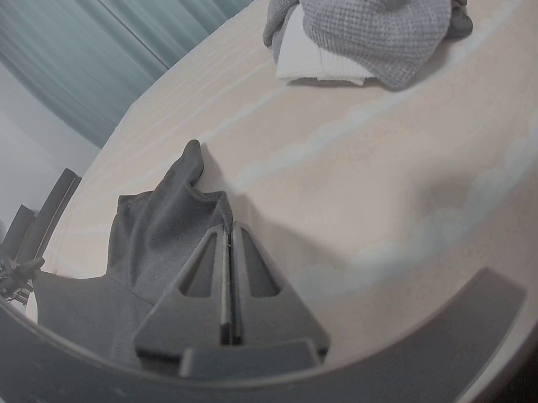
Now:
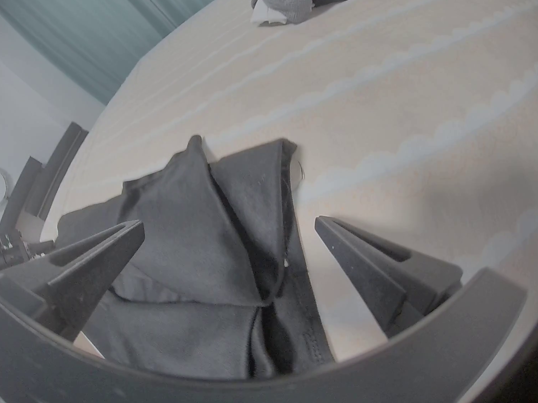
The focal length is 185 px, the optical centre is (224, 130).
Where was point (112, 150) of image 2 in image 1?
[78, 256]
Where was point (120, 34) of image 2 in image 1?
[112, 76]
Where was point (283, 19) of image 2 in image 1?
[363, 77]
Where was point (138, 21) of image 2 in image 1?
[130, 62]
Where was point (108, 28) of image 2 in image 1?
[99, 70]
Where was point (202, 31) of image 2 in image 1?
[193, 79]
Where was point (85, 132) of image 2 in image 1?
[79, 178]
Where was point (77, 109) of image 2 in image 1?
[71, 155]
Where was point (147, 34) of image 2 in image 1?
[140, 76]
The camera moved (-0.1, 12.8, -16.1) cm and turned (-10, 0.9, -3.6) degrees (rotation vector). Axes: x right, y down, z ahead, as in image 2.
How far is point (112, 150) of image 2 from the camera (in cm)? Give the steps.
Same point in image 1: (78, 256)
Lens distortion: too large to triangulate
Depth by eye ≈ 45.3 cm
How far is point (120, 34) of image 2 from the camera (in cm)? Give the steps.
Same point in image 1: (112, 76)
Lens distortion: too large to triangulate
Depth by eye ≈ 159.6 cm
